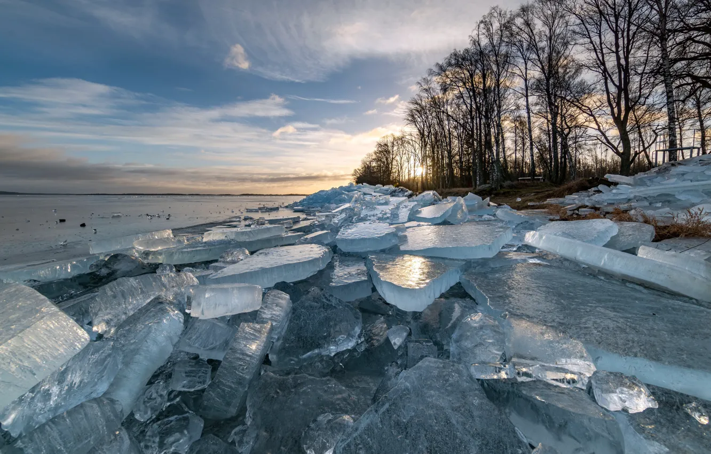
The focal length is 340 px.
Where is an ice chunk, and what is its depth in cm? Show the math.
Location: (276, 265)
Opposite edges: (207, 280), (332, 254)
Apparent size = √((332 − 207)² + (280 − 254)²) = 128 px
Actual size ≈ 75.0 cm
Distance = focal length × actual size ÷ apparent size = 340 × 75.0 ÷ 128 = 199.2 cm
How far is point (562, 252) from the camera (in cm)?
211.8
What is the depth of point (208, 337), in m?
1.41
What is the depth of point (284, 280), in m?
1.93
